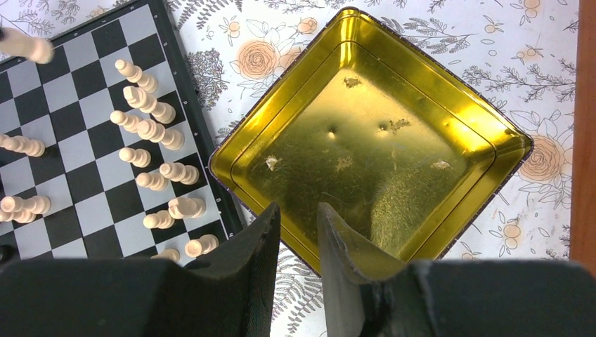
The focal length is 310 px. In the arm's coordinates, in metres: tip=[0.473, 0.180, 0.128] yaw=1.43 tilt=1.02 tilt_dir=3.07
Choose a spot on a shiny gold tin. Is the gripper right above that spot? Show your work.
Shiny gold tin: pixel (369, 136)
Where the gripper would land: (316, 212)
Gap right in the image ≈ 0.047 m
Gap up in the image ≈ 0.065 m
Image right, in the arm's axes = (cos(yaw), sin(yaw)) = (cos(1.43), sin(1.43)) = (0.140, 0.990)
Image up, in the arm's axes = (-sin(yaw), cos(yaw)) = (-0.990, 0.140)
Move = gap right × image right + gap up × image up = 0.047 × (0.140, 0.990) + 0.065 × (-0.990, 0.140) = (-0.058, 0.056) m
New position = tip + move = (0.473, 0.180) + (-0.058, 0.056) = (0.415, 0.236) m
Length of the move = √((-0.058)² + 0.056²) = 0.081 m
Lined up (within 0.02 m)? 0.081 ≥ 0.02, so no
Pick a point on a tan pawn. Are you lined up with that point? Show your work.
Tan pawn: pixel (197, 247)
Where the gripper would land: (316, 212)
Gap right in the image ≈ -0.087 m
Gap up in the image ≈ -0.027 m
Image right, in the arm's axes = (cos(yaw), sin(yaw)) = (cos(1.43), sin(1.43)) = (0.140, 0.990)
Image up, in the arm's axes = (-sin(yaw), cos(yaw)) = (-0.990, 0.140)
Move = gap right × image right + gap up × image up = -0.087 × (0.140, 0.990) + (-0.027) × (-0.990, 0.140) = (0.015, -0.090) m
New position = tip + move = (0.473, 0.180) + (0.015, -0.090) = (0.488, 0.090) m
Length of the move = √(0.015² + (-0.090)²) = 0.091 m
Lined up (within 0.02 m)? 0.091 ≥ 0.02, so no
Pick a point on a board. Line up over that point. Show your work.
Board: pixel (60, 95)
Where the gripper would land: (316, 212)
Gap right in the image ≈ -0.247 m
Gap up in the image ≈ 0.113 m
Image right, in the arm's axes = (cos(yaw), sin(yaw)) = (cos(1.43), sin(1.43)) = (0.140, 0.990)
Image up, in the arm's axes = (-sin(yaw), cos(yaw)) = (-0.990, 0.140)
Move = gap right × image right + gap up × image up = -0.247 × (0.140, 0.990) + 0.113 × (-0.990, 0.140) = (-0.146, -0.229) m
New position = tip + move = (0.473, 0.180) + (-0.146, -0.229) = (0.327, -0.049) m
Length of the move = √((-0.146)² + (-0.229)²) = 0.272 m
Lined up before the move (within 0.02 m)? 0.272 ≥ 0.02, so no
